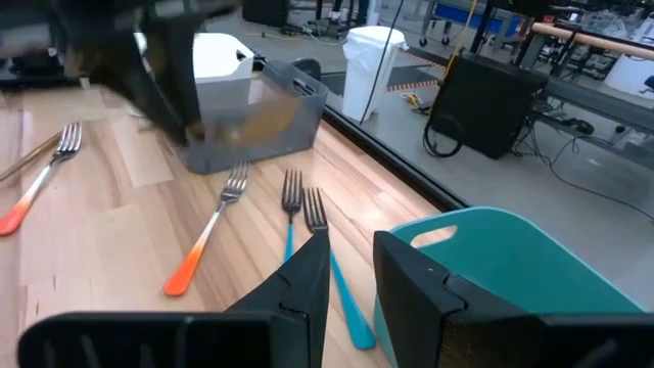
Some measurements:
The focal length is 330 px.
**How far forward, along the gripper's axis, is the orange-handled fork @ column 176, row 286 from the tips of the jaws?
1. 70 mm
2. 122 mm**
2

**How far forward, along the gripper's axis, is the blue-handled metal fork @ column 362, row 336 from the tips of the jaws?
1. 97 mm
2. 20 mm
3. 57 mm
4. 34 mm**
1

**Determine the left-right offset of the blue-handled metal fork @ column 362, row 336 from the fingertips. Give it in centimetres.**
Right 1.8 cm.

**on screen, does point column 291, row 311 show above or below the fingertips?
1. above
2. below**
2

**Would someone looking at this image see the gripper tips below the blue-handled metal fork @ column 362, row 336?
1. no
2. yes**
1

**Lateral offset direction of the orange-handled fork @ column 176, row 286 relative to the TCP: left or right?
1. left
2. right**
1

